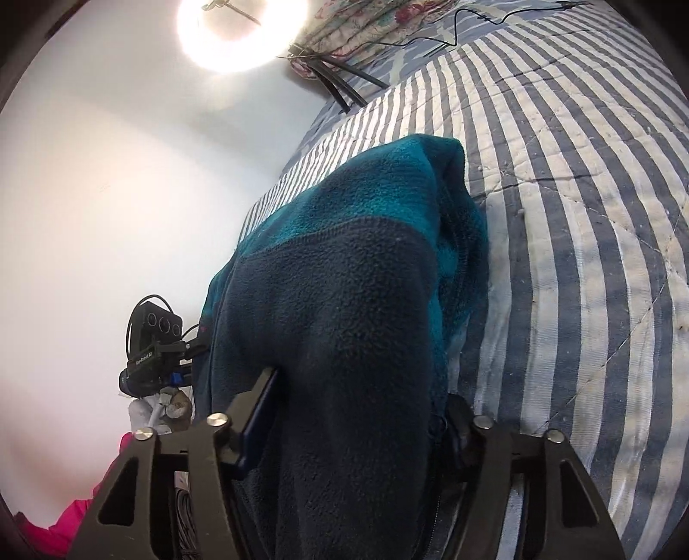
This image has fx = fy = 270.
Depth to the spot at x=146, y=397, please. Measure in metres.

0.238m

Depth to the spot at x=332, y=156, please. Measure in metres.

0.373m

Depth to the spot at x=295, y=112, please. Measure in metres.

0.753m

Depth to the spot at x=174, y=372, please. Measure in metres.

0.239m

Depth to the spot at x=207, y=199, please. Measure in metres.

0.585m

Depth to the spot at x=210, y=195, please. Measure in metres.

0.589m

